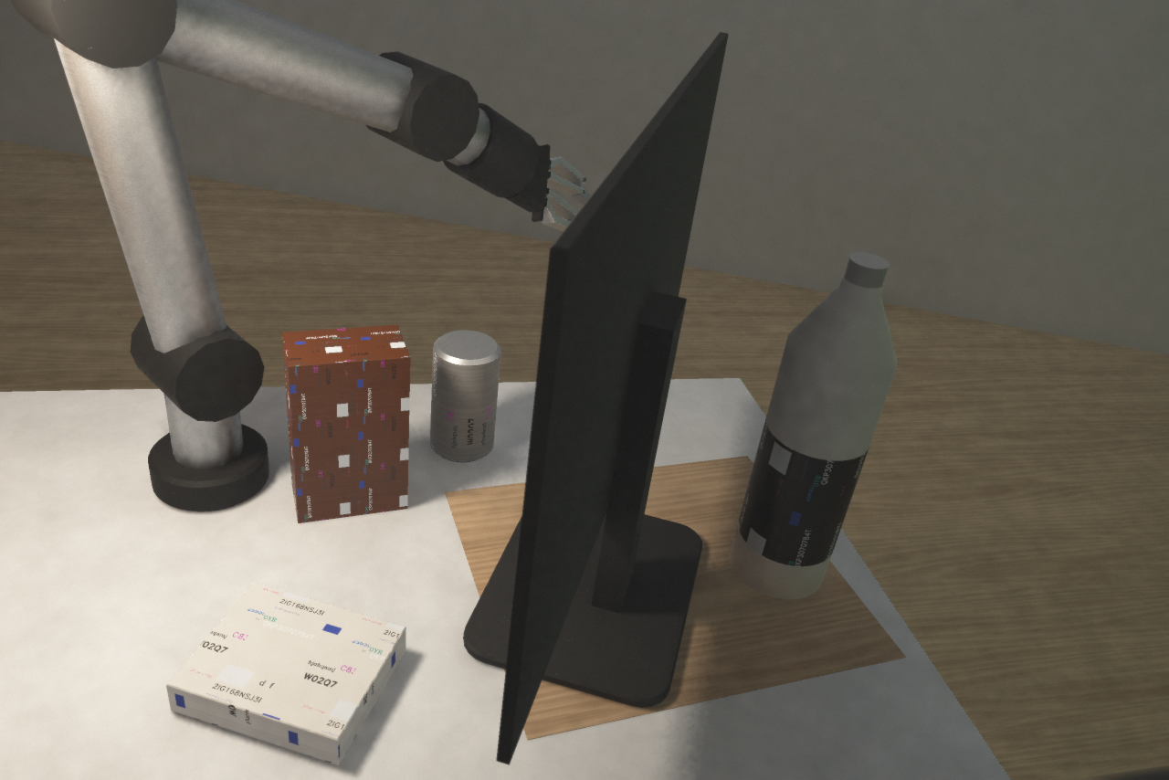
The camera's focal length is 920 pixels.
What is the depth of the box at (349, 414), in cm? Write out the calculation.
Physical size ≈ 17.6 cm
Endpoints: (344, 328), (357, 515)
Size in the image = √((357 - 344)² + (515 - 328)²) = 187 px
Distance from the camera = focal length · physical size / size in the image = 920 · 17.6 / 187 = 86.6 cm
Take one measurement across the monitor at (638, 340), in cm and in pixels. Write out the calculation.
Physical size ≈ 49.3 cm
Endpoints: (561, 685), (704, 52)
Size in the image = √((704 - 561)² + (685 - 52)²) = 649 px
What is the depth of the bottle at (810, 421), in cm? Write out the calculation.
Physical size ≈ 8.4 cm
Endpoints: (769, 407), (869, 441)
Size in the image = √((869 - 769)² + (441 - 407)²) = 106 px
Distance from the camera = focal length · physical size / size in the image = 920 · 8.4 / 106 = 72.9 cm
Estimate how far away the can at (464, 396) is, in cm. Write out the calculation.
Physical size ≈ 13.2 cm
Endpoints: (462, 461), (467, 331)
Size in the image = √((467 - 462)² + (461 - 331)²) = 130 px
Distance from the camera = focal length · physical size / size in the image = 920 · 13.2 / 130 = 93.4 cm
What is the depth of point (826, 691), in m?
0.736
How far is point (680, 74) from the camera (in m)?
3.077
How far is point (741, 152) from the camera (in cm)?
317.3
